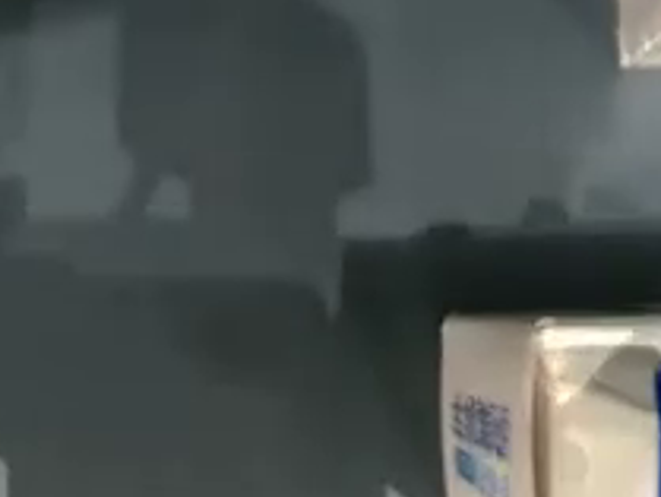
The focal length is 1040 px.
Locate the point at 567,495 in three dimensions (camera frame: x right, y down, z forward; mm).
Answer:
(29, 31, 131)

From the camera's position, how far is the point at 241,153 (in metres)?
0.188

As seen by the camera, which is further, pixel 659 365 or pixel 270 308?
pixel 270 308

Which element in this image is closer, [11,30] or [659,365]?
[659,365]

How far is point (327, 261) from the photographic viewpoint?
7.40 inches

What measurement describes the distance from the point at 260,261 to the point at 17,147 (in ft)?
0.157

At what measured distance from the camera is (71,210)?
184 millimetres

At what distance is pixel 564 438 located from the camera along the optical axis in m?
0.131

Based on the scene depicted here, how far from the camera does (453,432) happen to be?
0.576 feet

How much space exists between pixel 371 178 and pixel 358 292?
0.020 metres

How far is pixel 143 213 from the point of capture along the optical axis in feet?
0.608

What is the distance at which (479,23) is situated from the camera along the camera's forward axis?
19.5 centimetres

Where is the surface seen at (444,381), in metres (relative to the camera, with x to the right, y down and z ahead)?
(0.019, 0.024, 0.184)

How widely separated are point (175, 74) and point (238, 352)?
51 millimetres

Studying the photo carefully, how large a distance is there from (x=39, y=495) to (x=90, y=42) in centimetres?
8.1

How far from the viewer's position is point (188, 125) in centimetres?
18.8

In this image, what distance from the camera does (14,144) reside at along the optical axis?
0.184 m

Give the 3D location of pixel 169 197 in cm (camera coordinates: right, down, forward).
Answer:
(-2.9, -0.9, 18.6)

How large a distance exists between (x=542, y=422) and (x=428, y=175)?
0.069 meters
